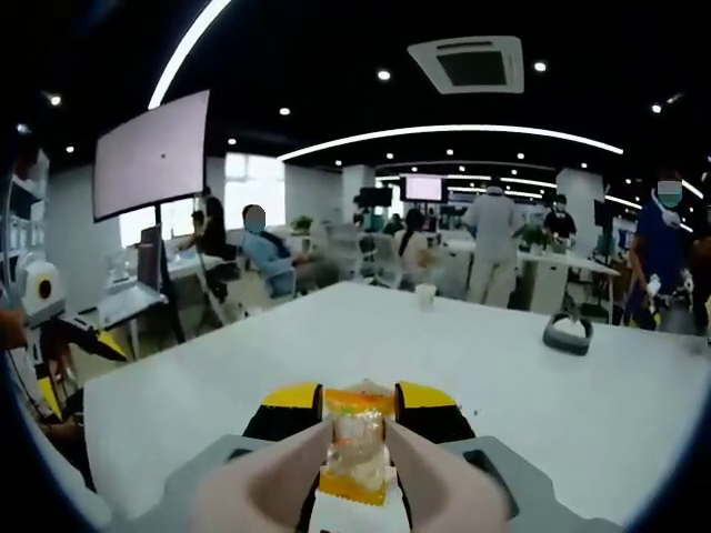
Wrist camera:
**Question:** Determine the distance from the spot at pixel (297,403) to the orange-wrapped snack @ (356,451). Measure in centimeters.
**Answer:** 4.2 centimeters

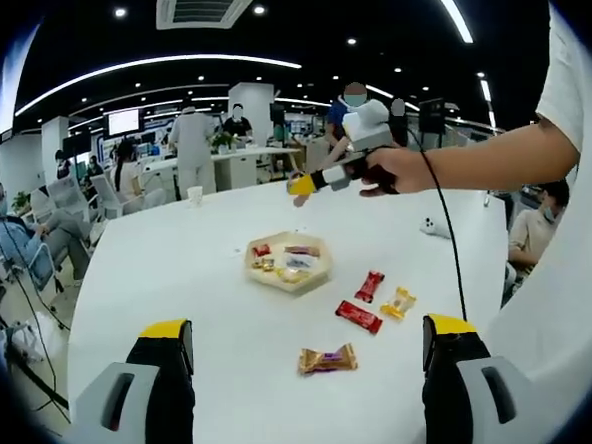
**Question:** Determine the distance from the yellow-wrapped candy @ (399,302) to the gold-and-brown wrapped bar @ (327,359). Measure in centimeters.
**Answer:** 18.0 centimeters

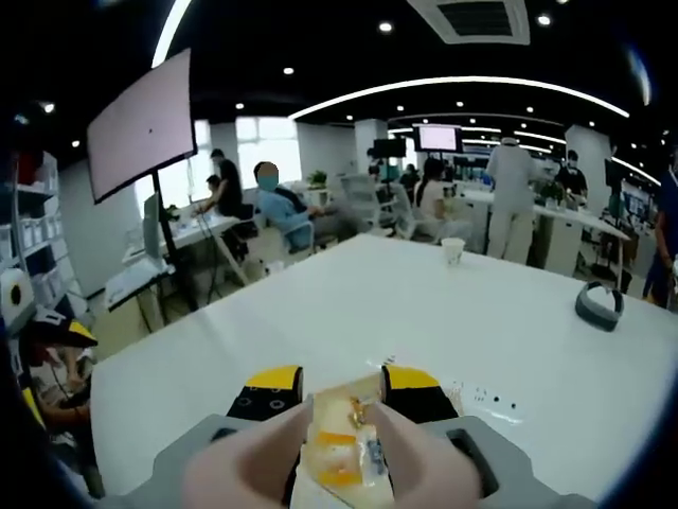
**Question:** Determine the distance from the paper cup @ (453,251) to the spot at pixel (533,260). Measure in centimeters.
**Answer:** 237.2 centimeters

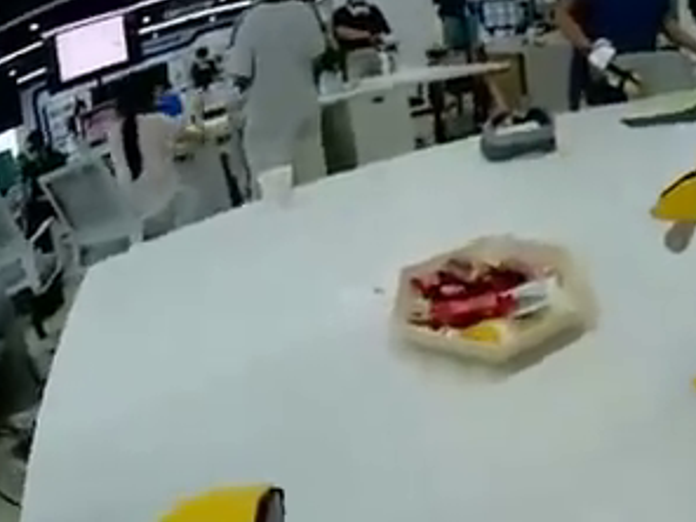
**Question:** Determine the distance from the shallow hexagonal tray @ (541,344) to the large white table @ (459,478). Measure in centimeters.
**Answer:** 16.9 centimeters

